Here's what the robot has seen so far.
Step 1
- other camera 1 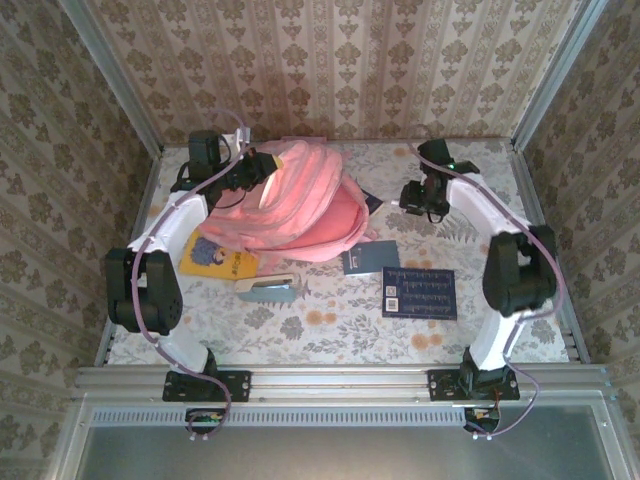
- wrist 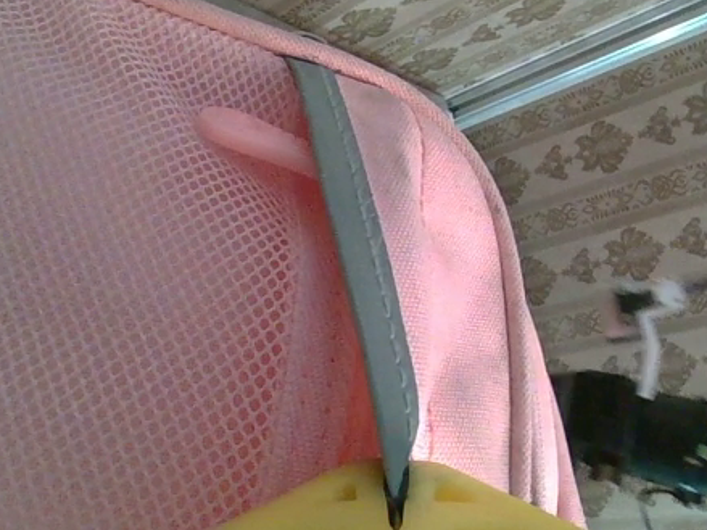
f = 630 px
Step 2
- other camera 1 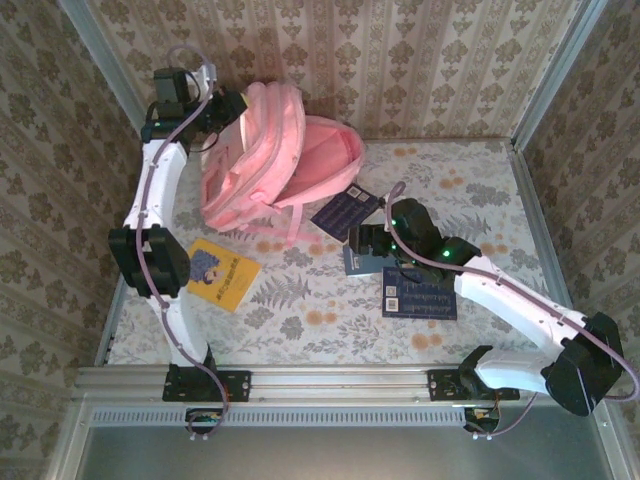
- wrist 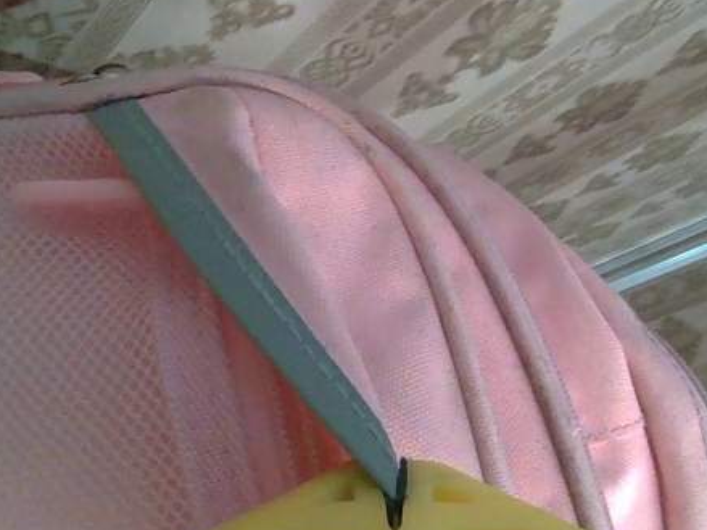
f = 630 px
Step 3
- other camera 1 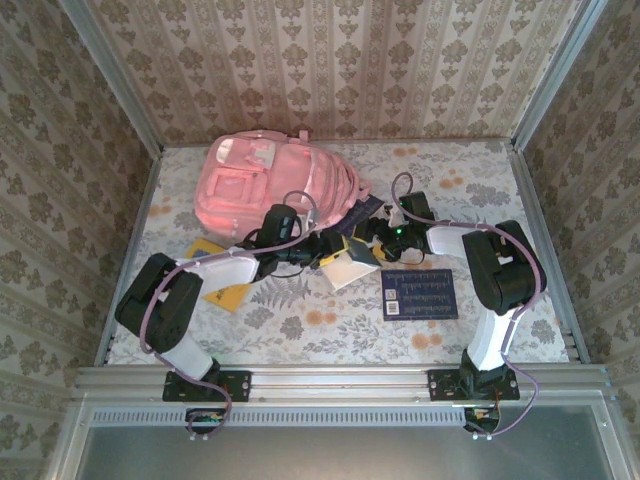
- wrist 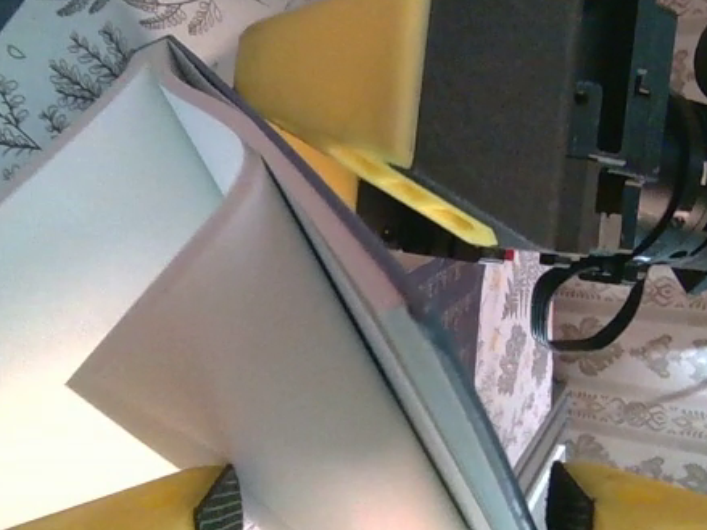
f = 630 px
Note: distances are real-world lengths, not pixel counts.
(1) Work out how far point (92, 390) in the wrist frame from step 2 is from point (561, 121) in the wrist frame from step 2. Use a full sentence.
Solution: In the real scene, point (92, 390) in the wrist frame from step 2 and point (561, 121) in the wrist frame from step 2 are separated by 43.1 cm, point to point.
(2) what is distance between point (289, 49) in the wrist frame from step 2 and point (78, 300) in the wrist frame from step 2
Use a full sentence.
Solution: The distance of point (289, 49) in the wrist frame from step 2 from point (78, 300) in the wrist frame from step 2 is about 24.7 cm.
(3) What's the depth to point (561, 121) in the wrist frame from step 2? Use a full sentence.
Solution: From where the picture was taken, point (561, 121) in the wrist frame from step 2 is about 47.4 cm away.
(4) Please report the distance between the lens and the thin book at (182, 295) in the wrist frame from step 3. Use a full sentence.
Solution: The thin book at (182, 295) in the wrist frame from step 3 appears at a camera distance of 9.3 cm.
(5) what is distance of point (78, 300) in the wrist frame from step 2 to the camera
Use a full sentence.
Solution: The distance from the camera to point (78, 300) in the wrist frame from step 2 is 12.4 cm.
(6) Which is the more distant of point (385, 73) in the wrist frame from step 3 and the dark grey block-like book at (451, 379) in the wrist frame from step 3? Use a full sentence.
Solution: Between the dark grey block-like book at (451, 379) in the wrist frame from step 3 and point (385, 73) in the wrist frame from step 3, the one that lies farther from the camera is point (385, 73) in the wrist frame from step 3.
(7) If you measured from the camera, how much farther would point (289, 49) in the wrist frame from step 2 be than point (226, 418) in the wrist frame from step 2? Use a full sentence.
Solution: The depth of point (289, 49) in the wrist frame from step 2 exceeds that of point (226, 418) in the wrist frame from step 2 by 21.5 cm.
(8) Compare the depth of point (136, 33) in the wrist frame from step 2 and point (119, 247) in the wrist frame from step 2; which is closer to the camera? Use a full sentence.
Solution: Looking at point (136, 33) in the wrist frame from step 2 and point (119, 247) in the wrist frame from step 2, what sits nearer the lens is point (119, 247) in the wrist frame from step 2.
